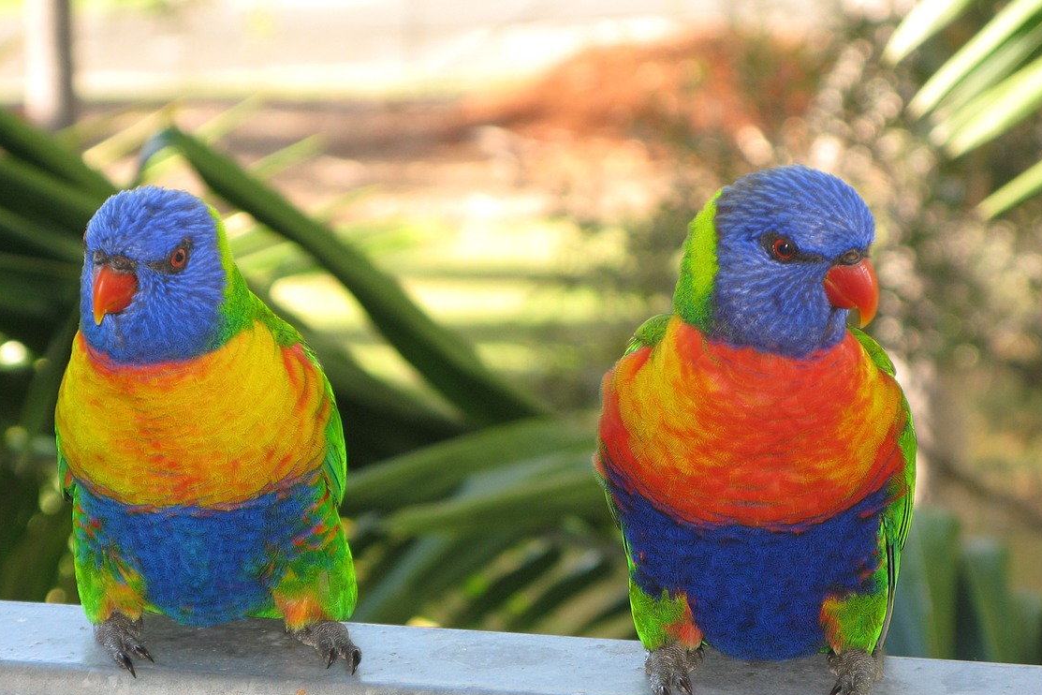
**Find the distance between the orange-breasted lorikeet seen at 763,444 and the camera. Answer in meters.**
It's about 0.625 meters away.

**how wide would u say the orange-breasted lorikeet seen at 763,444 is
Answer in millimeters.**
Approximately 103 millimeters.

